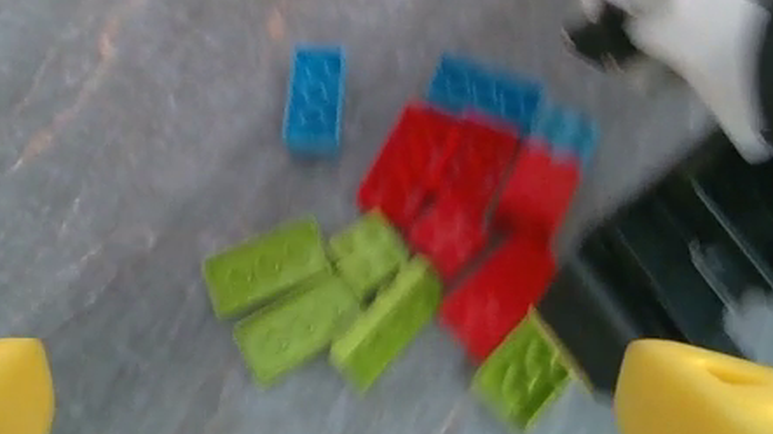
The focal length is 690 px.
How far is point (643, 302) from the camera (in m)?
0.208
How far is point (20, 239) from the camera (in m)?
0.394
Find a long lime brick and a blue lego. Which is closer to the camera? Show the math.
Long lime brick: at (398, 314), depth ≈ 33.7 cm
Blue lego: at (318, 84), depth ≈ 40.2 cm
Comparison: 33.7 < 40.2
Closer to the camera: long lime brick
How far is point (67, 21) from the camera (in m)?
0.467
